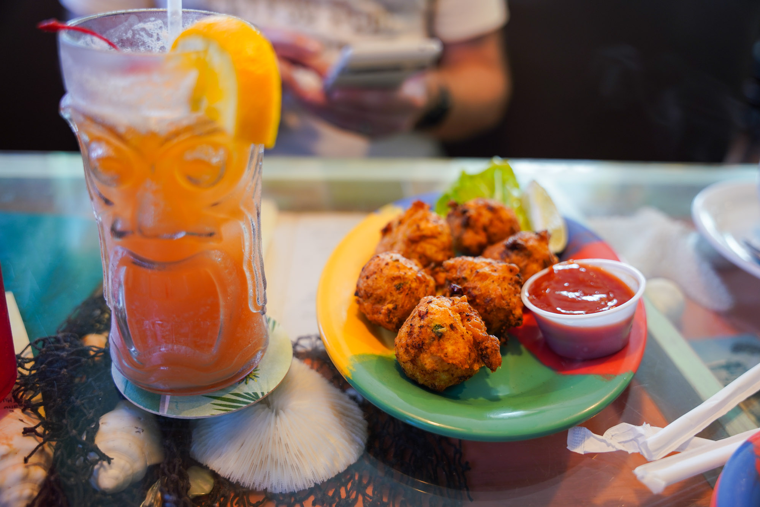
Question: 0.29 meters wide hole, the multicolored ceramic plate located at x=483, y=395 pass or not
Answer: yes

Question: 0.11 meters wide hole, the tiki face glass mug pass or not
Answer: yes

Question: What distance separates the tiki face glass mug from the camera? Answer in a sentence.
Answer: Its depth is about 0.284 meters.

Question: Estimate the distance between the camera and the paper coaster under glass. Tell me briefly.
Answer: 0.326 meters, roughly.

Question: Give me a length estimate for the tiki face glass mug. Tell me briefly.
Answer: Around 0.172 meters, longest side.

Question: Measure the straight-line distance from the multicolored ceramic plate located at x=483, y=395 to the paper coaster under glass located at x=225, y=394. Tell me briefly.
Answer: Best guess: 0.129 meters.

